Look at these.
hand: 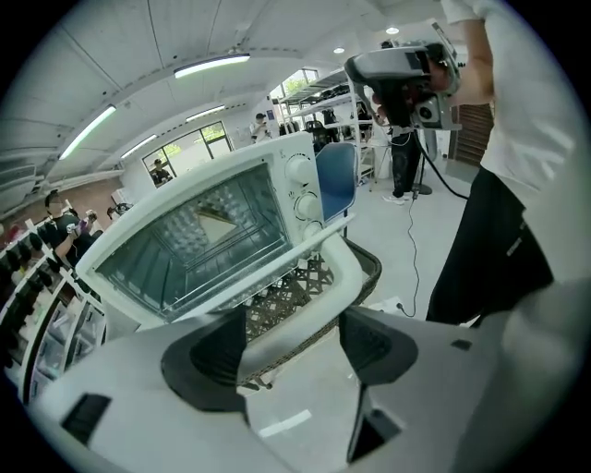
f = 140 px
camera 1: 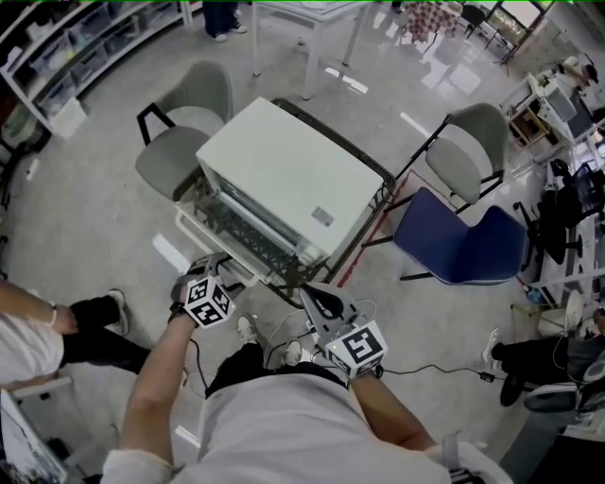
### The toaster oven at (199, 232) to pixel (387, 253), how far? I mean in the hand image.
1.312 meters

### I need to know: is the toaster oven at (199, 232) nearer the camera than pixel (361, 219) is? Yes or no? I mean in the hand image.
yes

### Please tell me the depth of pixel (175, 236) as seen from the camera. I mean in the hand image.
0.340 meters

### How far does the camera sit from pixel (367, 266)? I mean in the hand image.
0.302 meters

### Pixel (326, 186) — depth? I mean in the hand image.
1.143 meters

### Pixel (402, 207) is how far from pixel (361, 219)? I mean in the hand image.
0.606 meters

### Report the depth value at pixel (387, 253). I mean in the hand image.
1.079 meters

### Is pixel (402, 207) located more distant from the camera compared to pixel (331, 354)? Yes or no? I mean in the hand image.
yes

